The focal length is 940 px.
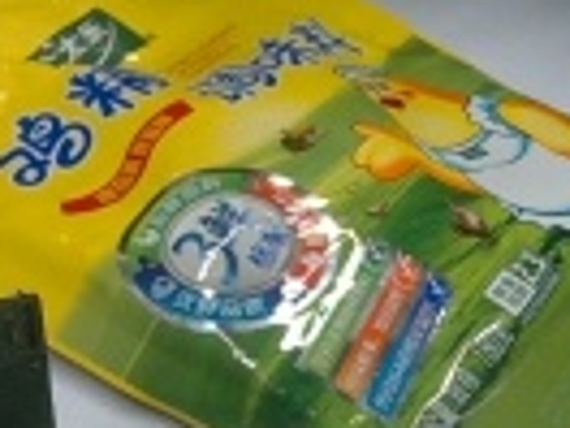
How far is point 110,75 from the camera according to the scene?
0.225m

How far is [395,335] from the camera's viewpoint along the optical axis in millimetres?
177

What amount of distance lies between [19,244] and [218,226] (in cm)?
3.8

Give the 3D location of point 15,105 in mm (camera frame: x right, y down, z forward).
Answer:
(-57, -23, 216)

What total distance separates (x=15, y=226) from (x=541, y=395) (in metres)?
0.108

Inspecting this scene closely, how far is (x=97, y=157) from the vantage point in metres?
0.204

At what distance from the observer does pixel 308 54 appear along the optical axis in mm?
241

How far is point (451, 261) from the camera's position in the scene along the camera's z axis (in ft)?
0.620

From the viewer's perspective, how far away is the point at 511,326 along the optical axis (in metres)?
0.182

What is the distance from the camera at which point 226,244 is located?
0.615 ft

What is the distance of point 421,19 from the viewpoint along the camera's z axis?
0.305 m

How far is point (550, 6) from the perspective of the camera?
320mm

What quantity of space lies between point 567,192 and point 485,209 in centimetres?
2.3

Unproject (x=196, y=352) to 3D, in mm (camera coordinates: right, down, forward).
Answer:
(-16, 26, 176)

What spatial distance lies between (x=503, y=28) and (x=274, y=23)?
0.092 m

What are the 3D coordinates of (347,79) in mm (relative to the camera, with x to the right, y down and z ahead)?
(16, -32, 229)

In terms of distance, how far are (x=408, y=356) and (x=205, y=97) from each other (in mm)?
80
